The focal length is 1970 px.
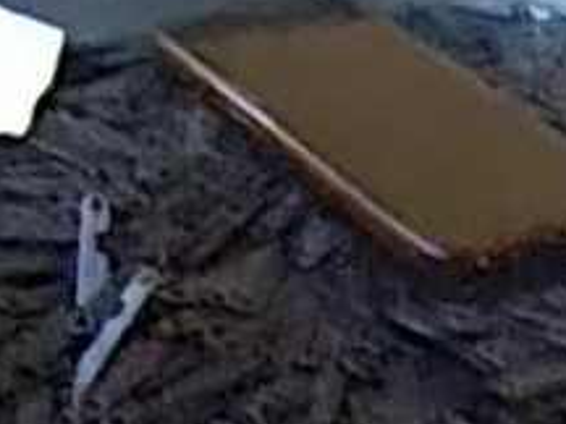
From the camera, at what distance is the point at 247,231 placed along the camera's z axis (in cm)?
57.4

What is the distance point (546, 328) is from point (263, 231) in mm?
89

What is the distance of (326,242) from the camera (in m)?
0.569

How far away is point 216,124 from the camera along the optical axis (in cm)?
61.2

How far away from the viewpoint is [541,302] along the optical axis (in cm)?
54.6

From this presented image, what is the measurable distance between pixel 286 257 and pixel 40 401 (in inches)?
3.42

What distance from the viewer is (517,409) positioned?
51.8cm

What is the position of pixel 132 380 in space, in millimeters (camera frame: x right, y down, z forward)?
(-40, 45, 524)

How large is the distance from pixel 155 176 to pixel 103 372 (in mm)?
89

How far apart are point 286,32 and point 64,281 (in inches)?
6.42

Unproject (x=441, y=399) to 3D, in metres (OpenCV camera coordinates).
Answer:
(0.042, 0.050, 0.521)

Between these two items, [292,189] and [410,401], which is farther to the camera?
[292,189]

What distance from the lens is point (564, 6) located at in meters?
0.715

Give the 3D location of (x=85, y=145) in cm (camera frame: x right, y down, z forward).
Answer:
(-6.1, -2.0, 60.8)

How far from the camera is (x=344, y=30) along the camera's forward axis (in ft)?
2.206

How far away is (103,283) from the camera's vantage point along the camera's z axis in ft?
1.806

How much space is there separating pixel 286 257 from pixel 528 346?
0.076 m

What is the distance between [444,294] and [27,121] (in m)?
0.146

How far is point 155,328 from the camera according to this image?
1.770 feet
